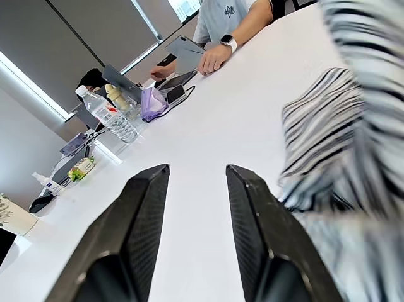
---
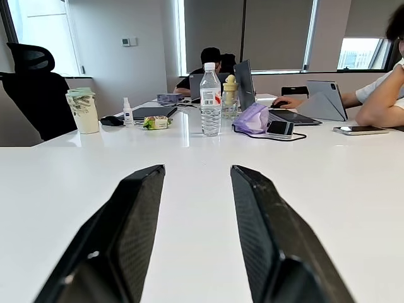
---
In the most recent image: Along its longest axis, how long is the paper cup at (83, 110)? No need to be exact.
15 centimeters
